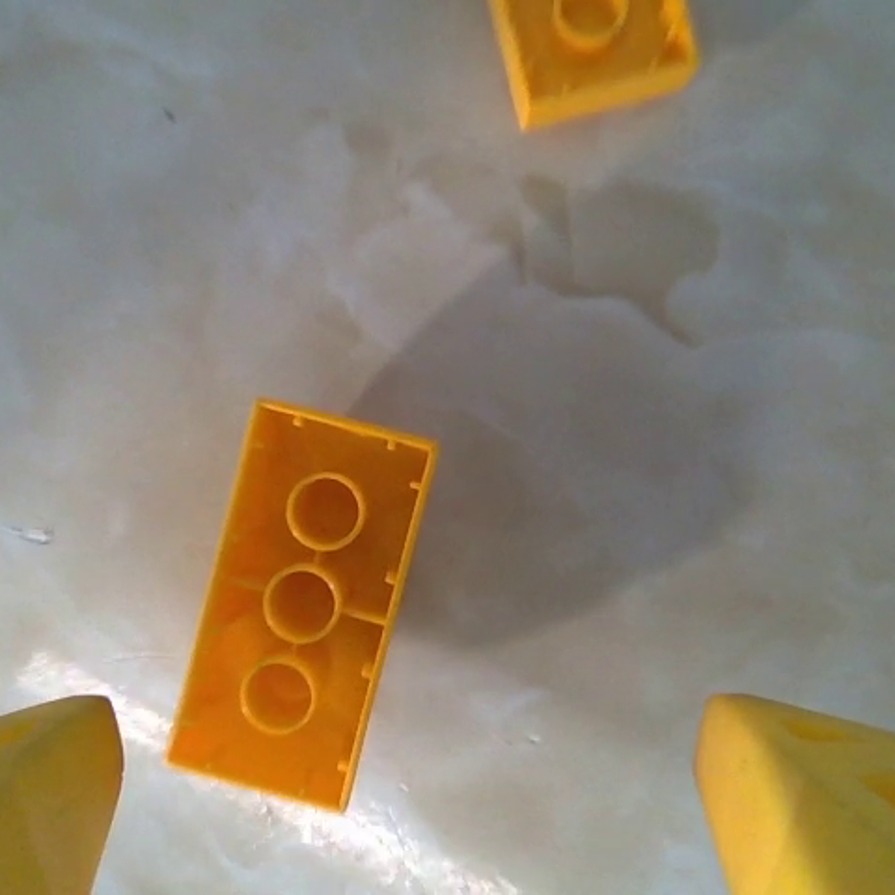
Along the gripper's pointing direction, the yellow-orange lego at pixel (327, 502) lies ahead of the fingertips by 41 mm.
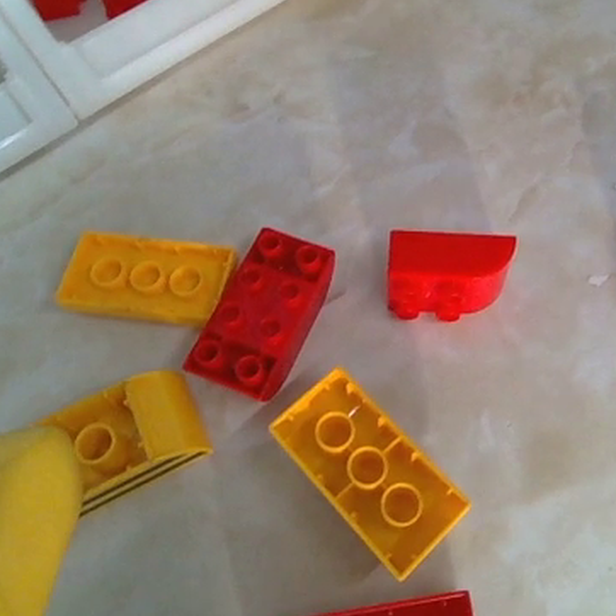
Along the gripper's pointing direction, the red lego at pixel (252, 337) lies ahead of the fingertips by 129 mm.
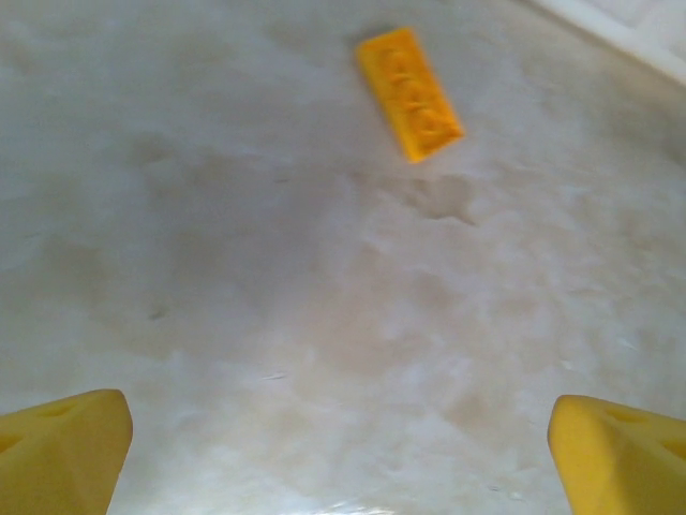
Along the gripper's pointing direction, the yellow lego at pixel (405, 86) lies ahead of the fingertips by 161 mm.
